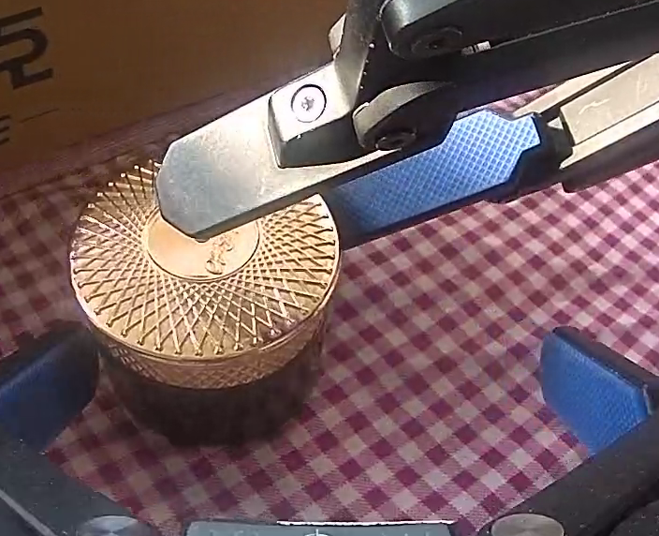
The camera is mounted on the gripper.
the spot at <365, 24> depth - 7.2 centimeters
the spot at <70, 33>–the spot at <445, 290> distance - 12.0 centimeters
the spot at <70, 33> vs the spot at <209, 96> nearer - The spot at <70, 33>
depth to the spot at <194, 444> - 14.8 centimeters
the spot at <560, 287> range from camera - 18.4 centimeters
range to the spot at <658, 279> - 18.7 centimeters
the spot at <445, 290> z distance from camera - 18.0 centimeters
